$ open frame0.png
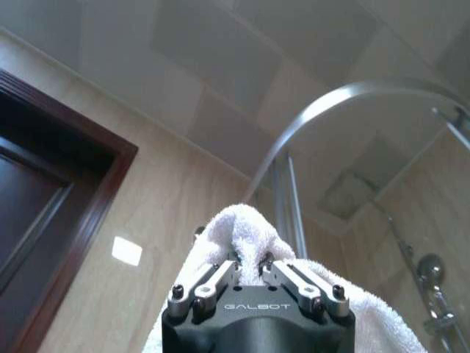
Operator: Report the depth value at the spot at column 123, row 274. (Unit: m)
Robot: 0.87 meters
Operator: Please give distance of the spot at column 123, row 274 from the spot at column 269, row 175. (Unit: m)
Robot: 0.63 meters
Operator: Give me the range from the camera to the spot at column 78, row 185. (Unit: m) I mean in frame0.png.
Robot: 1.07 meters
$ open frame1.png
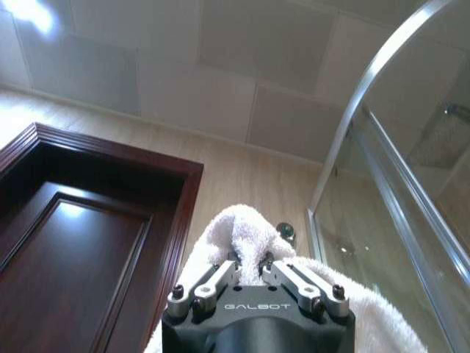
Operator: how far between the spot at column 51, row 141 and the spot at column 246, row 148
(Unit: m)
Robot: 0.96 meters
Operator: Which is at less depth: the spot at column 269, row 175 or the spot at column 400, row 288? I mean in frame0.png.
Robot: The spot at column 269, row 175
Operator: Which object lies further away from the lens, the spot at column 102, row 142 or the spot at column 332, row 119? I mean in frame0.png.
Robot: The spot at column 332, row 119
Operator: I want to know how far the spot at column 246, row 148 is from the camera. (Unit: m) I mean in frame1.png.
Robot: 1.39 meters
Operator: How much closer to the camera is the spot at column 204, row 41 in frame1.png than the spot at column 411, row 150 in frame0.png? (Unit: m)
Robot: 0.18 meters
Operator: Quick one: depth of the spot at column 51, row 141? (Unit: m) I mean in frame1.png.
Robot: 1.11 meters
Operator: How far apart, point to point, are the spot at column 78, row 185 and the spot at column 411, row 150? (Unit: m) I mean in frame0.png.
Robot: 1.73 meters
